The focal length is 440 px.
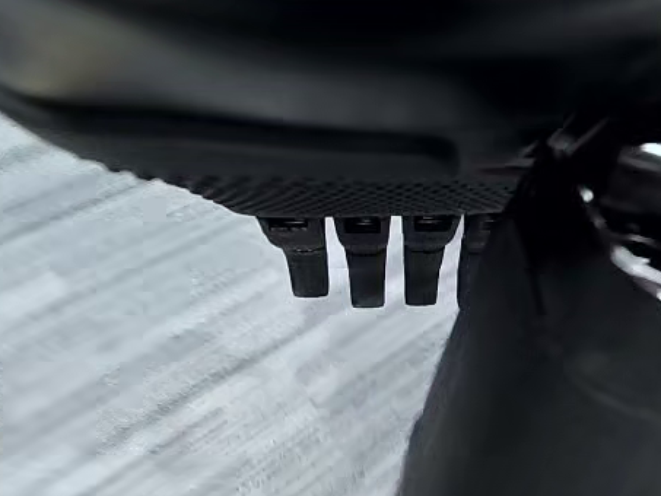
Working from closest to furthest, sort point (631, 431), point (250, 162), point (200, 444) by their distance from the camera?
point (631, 431) → point (250, 162) → point (200, 444)

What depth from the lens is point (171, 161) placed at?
7.2cm

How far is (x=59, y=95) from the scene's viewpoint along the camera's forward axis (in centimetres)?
6.1

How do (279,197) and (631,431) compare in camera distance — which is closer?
(631,431)

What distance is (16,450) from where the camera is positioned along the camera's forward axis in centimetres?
62.3

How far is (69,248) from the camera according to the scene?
73.8 centimetres

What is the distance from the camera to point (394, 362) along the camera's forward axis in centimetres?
69.4

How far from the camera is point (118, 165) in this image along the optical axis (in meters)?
0.07

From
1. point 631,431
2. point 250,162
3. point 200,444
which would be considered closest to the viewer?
point 631,431

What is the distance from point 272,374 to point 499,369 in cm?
64.7

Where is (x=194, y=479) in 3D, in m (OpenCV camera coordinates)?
(-0.177, 0.307, 0.611)

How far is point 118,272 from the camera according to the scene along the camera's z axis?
726 millimetres

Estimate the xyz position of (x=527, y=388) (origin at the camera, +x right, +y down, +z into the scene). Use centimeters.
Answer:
(2.6, 1.9, 5.4)

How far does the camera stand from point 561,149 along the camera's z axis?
54 millimetres

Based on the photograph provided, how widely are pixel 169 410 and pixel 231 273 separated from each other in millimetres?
213

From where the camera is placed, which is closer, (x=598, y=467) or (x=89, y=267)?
(x=598, y=467)

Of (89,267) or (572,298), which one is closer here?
(572,298)

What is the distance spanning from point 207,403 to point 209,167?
640 millimetres

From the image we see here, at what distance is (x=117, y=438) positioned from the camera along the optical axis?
63.0 cm

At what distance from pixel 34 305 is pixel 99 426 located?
20.3 centimetres

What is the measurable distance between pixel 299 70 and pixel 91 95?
0.089 feet

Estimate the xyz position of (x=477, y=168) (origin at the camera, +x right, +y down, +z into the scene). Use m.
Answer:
(0.022, -0.012, 0.062)

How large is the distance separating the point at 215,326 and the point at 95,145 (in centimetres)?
65.6
